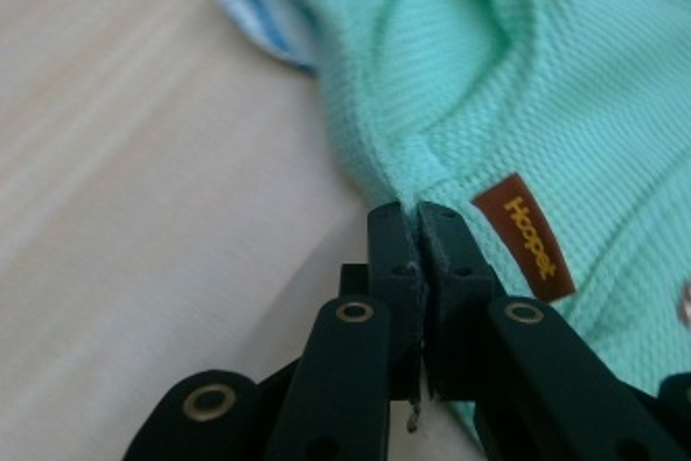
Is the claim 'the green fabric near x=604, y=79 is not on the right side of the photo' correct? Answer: no
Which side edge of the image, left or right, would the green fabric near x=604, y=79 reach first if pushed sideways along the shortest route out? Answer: right
